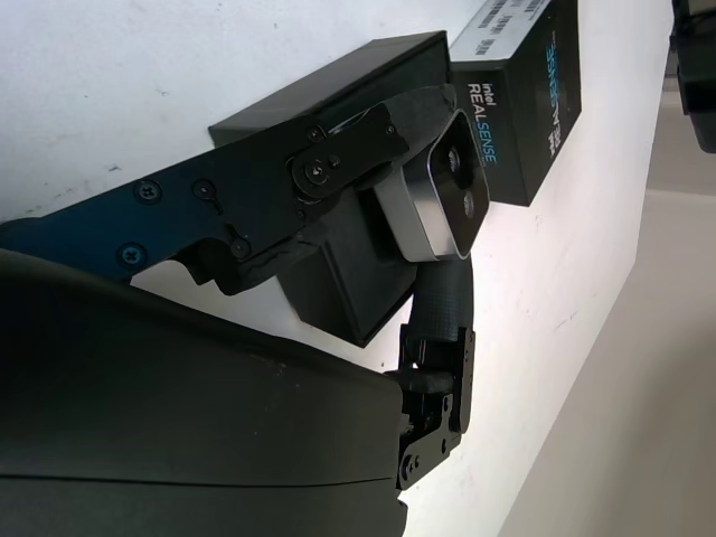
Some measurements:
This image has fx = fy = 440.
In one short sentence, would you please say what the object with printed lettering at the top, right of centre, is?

It is a black Intel RealSense box with a white label on one side.

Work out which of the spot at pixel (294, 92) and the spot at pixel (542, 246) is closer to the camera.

The spot at pixel (294, 92).

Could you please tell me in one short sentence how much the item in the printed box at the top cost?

I'm afraid I can't tell its price from the photo.

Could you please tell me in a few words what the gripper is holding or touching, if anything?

A small silver and black camera

